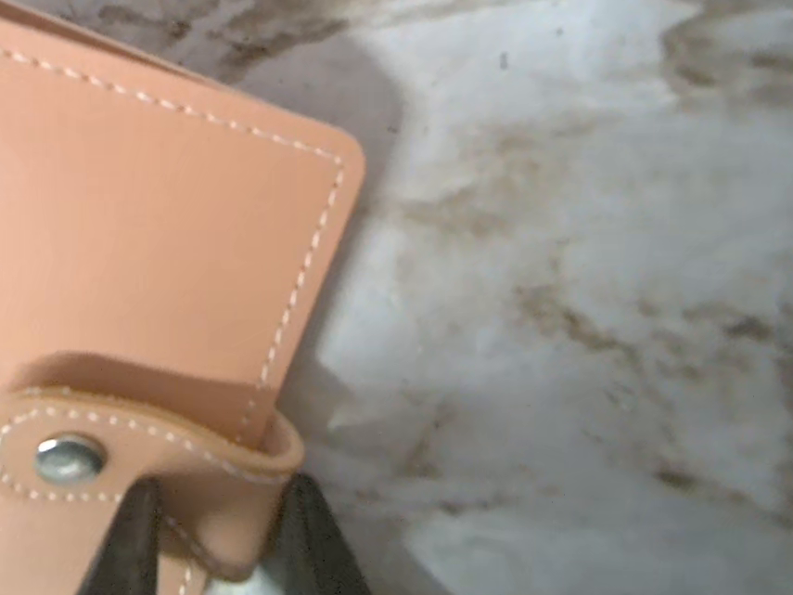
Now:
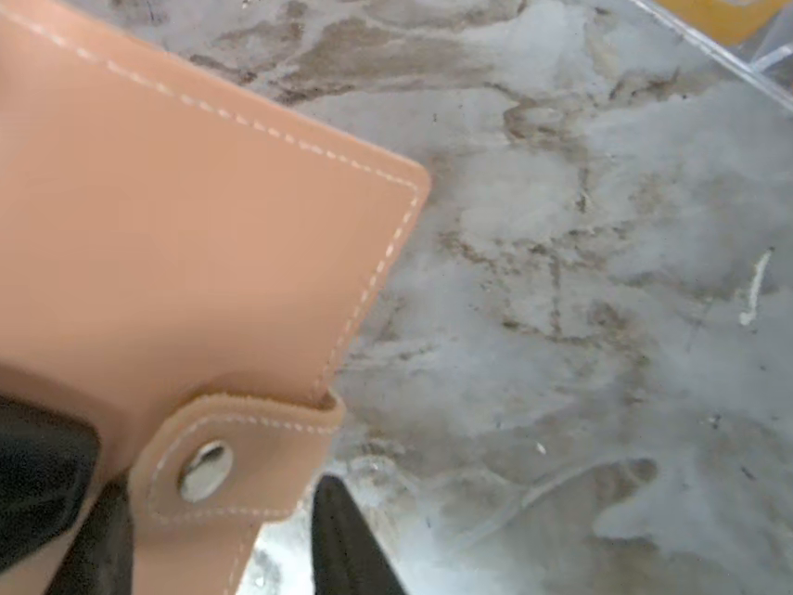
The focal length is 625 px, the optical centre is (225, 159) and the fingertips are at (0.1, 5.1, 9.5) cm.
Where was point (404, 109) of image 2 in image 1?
[442, 51]
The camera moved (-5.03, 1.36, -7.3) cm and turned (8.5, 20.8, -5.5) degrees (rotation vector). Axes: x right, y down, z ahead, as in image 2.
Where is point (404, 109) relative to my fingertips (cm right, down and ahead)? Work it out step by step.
In image 1: (442, 51)
Lens distortion: small
With the camera's turn undone = (442, 51) rotated by (-8.5, -20.8, 5.5) degrees = (210, 158)
Shift in x = 210 - 404 = -194 px
Pixels from centre = 210 - 225 = -15 px
Depth = (focal length · move right - pixels from centre · move ahead) / shift = (625 · (-5.03) - (-15) · (-7.3)) / (-194) = (-3143.75 - 109.5) / (-194) = -3253.25 / (-194) = 16.8 cm
Right of the camera = (x - centre x) · depth / focal length = (404 - 225) · 16.8 / 625 = 4.8 cm
Down from the camera = (y - centre y) · depth / focal length = (109 - 159) · 16.8 / 625 = -1.3 cm
From the fingertips = (right, down, depth) - fingertips = (4.8, -1.3, 16.8) - (0.1, 5.1, 9.5) = (4.7, -6.4, 7.3) cm
Is that point where the fingertips would close? no
